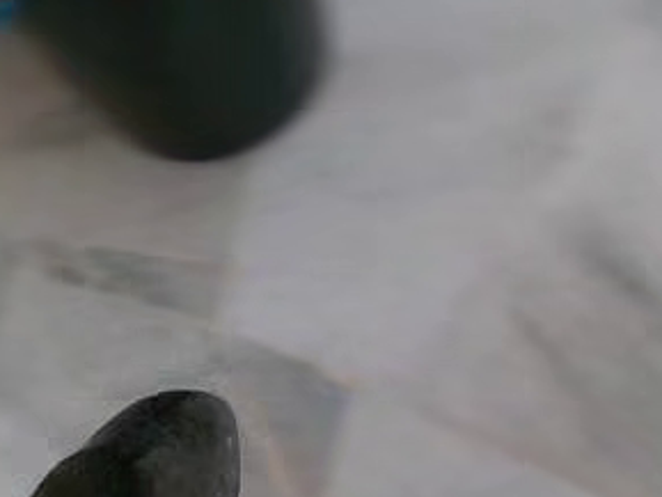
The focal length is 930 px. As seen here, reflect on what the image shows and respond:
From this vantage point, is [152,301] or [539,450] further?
[152,301]

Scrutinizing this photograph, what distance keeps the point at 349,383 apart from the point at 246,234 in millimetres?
178

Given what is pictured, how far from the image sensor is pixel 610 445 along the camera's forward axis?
683 millimetres

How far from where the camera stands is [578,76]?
0.833 metres

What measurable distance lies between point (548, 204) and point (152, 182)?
360 millimetres

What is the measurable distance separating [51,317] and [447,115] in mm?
397

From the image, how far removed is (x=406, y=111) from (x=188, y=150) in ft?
0.650

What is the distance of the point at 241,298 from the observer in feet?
2.668

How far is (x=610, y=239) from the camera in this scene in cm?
76.7

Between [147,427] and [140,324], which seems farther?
[140,324]

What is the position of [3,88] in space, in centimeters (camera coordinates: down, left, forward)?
(-15.1, 31.4, 92.6)

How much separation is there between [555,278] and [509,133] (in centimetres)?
14.4

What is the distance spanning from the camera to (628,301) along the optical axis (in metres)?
0.738

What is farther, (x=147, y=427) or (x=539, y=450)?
(x=539, y=450)

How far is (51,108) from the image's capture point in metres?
0.912

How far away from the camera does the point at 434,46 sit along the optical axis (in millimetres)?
870

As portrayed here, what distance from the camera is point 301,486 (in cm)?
71.0

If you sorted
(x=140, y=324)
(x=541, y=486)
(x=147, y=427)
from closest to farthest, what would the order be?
(x=147, y=427) < (x=541, y=486) < (x=140, y=324)

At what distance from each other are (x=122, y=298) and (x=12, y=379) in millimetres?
118

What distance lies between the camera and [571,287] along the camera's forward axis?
75.1cm

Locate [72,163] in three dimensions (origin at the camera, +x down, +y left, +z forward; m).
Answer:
(-0.077, 0.242, 0.891)

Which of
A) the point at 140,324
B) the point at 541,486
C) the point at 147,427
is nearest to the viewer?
the point at 147,427

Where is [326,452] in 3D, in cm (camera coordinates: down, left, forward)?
(16.0, 0.5, 72.0)
